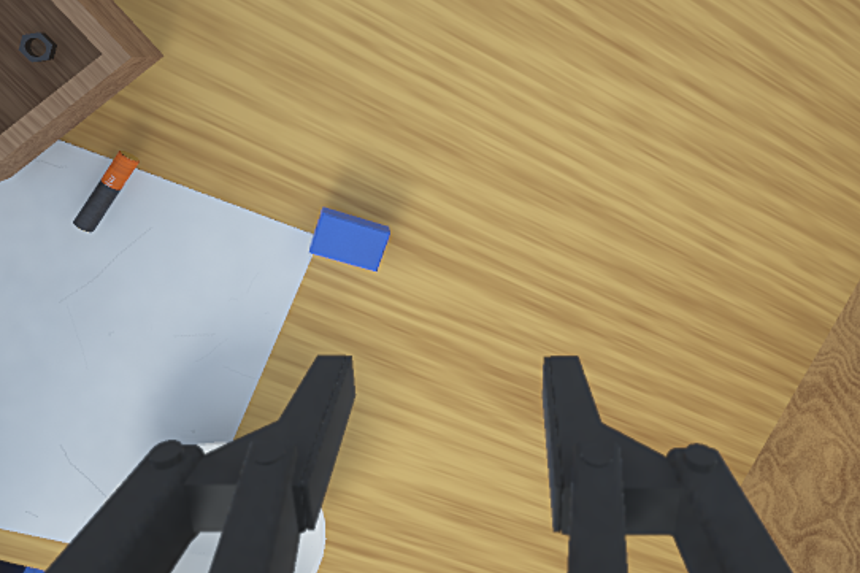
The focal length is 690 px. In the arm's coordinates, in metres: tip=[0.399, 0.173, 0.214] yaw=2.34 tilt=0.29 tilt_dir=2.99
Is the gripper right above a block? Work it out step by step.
Block: pixel (349, 238)
Spot straight below the gripper: (371, 158)
Error right in the picture ≈ -0.014 m
Error up in the picture ≈ -0.041 m
Picture right, in the arm's axes = (cos(yaw), sin(yaw)) = (cos(2.34), sin(2.34)) = (-0.696, 0.718)
Picture up, in the arm's axes = (-sin(yaw), cos(yaw)) = (-0.718, -0.696)
Move = error right × picture right + error up × picture up = -0.014 × (-0.696, 0.718) + (-0.041) × (-0.718, -0.696) = (0.039, 0.018) m
Target = tip + move = (0.399, 0.173) + (0.039, 0.018) = (0.438, 0.191) m
Length of the move = √(0.039² + 0.018²) = 0.043 m
Lined up (within 0.02 m)? 0.043 ≥ 0.02, so no
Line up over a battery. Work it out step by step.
Battery: pixel (105, 191)
Spot straight below the gripper: (371, 158)
Error right in the picture ≈ -0.133 m
Error up in the picture ≈ -0.011 m
Picture right, in the arm's axes = (cos(yaw), sin(yaw)) = (cos(2.34), sin(2.34)) = (-0.696, 0.718)
Picture up, in the arm's axes = (-sin(yaw), cos(yaw)) = (-0.718, -0.696)
Move = error right × picture right + error up × picture up = -0.133 × (-0.696, 0.718) + (-0.011) × (-0.718, -0.696) = (0.100, -0.088) m
Target = tip + move = (0.399, 0.173) + (0.100, -0.088) = (0.499, 0.085) m
Length of the move = √(0.100² + (-0.088)²) = 0.133 m
Already lined up (within 0.02 m)? 0.133 ≥ 0.02, so no
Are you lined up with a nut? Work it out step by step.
Nut: pixel (45, 40)
Spot straight below the gripper: (371, 158)
Error right in the picture ≈ -0.151 m
Error up in the picture ≈ 0.063 m
Picture right, in the arm's axes = (cos(yaw), sin(yaw)) = (cos(2.34), sin(2.34)) = (-0.696, 0.718)
Picture up, in the arm's axes = (-sin(yaw), cos(yaw)) = (-0.718, -0.696)
Move = error right × picture right + error up × picture up = -0.151 × (-0.696, 0.718) + 0.063 × (-0.718, -0.696) = (0.060, -0.152) m
Target = tip + move = (0.399, 0.173) + (0.060, -0.152) = (0.459, 0.021) m
Length of the move = √(0.060² + (-0.152)²) = 0.163 m
Lined up (within 0.02 m)? 0.163 ≥ 0.02, so no
